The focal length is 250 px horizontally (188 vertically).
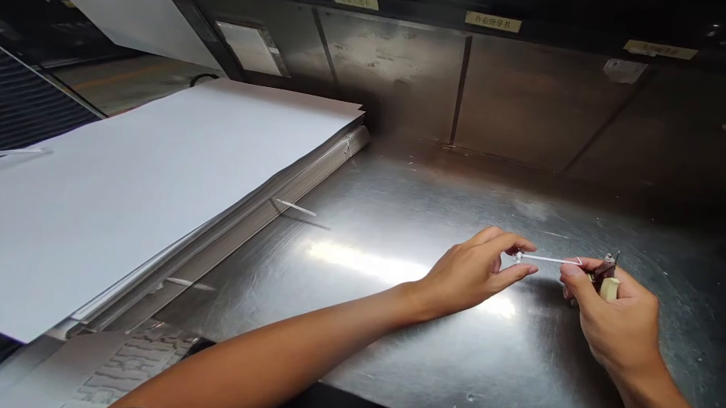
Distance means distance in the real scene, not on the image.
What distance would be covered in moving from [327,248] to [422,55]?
16.83 inches

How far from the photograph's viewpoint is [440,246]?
36.5cm

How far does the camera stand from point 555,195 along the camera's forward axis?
391mm

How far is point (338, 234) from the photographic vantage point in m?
0.417

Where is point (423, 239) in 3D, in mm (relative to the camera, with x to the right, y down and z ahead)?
(93, 74, 378)

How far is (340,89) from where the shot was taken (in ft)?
1.761

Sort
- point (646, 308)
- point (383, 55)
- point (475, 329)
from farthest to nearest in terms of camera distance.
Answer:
point (383, 55)
point (475, 329)
point (646, 308)

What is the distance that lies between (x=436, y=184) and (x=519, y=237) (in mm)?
236

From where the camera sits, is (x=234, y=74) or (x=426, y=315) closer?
(x=426, y=315)

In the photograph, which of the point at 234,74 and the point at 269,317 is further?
the point at 234,74

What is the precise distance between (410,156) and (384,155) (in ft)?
0.190

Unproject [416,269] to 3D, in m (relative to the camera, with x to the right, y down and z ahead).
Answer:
(0.077, 0.124, 0.352)

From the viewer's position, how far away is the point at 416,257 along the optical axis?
362mm

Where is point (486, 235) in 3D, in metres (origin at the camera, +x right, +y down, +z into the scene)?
(0.143, 0.051, 0.266)

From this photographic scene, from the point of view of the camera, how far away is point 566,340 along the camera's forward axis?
0.839 feet

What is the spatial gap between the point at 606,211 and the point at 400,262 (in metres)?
0.402

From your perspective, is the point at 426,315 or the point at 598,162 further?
the point at 598,162

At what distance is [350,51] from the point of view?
17.40 inches

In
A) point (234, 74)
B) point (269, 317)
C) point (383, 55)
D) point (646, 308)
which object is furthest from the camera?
point (234, 74)

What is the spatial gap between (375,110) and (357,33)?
166 mm

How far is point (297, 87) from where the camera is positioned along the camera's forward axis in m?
0.598

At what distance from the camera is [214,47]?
61.8 centimetres

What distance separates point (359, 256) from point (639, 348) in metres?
0.333
